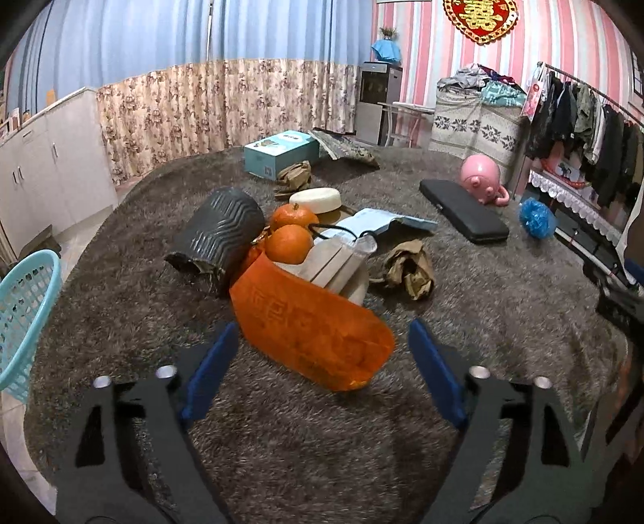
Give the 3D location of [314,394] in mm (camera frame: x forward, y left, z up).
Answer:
(133, 4, -81)

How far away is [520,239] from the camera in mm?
277

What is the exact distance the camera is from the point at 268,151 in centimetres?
33.4

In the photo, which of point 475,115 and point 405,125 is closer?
point 475,115

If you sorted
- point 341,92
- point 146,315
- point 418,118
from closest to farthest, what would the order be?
1. point 146,315
2. point 418,118
3. point 341,92

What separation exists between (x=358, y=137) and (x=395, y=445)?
10.239 ft

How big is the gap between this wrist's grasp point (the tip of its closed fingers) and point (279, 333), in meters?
0.028

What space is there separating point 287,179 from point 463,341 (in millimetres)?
261

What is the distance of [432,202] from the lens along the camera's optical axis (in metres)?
0.333

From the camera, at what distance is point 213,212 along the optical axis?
17.6 cm

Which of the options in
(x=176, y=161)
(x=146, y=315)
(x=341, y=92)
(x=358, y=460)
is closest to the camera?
(x=358, y=460)

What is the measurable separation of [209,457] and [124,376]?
83mm

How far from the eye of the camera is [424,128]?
2243mm

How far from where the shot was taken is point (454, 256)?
0.775 feet

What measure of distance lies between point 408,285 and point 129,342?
220 mm

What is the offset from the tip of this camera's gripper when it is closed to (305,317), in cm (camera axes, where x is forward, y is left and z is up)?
(-0.1, 0.8, 0.3)

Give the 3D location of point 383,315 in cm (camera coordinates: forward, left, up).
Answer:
(18.0, -4.6, -4.3)

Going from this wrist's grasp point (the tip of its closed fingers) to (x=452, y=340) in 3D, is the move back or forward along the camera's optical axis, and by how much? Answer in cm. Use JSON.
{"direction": "forward", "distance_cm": 2.8}

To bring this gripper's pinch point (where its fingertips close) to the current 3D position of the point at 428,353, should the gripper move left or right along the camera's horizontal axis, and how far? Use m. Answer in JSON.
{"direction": "right", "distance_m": 0.042}

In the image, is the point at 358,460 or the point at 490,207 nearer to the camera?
the point at 358,460

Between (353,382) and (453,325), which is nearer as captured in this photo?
(353,382)

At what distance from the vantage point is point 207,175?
0.362 metres

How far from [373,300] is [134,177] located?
2.374 m

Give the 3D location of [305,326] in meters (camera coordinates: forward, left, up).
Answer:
(0.130, 0.008, -0.037)

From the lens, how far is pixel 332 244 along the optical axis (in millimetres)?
162

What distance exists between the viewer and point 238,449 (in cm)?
10.1

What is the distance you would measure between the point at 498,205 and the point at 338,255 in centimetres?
36.0
